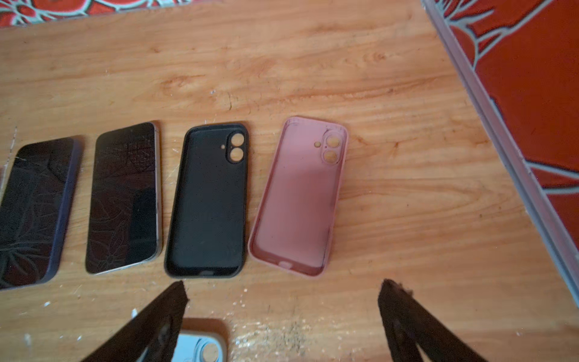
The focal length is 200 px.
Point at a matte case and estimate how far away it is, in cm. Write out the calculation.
Pixel: (290, 238)
Opposite edges: (282, 268), (327, 122)
Apparent size = sqrt((327 - 282)**2 + (268 - 122)**2) = 153 px
Physical size ~ 15.1 cm
Distance = focal length * physical size / apparent size = 200 * 15.1 / 153 = 19.7 cm
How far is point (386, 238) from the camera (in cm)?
19.2
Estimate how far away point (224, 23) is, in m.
0.31
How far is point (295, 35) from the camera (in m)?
0.29
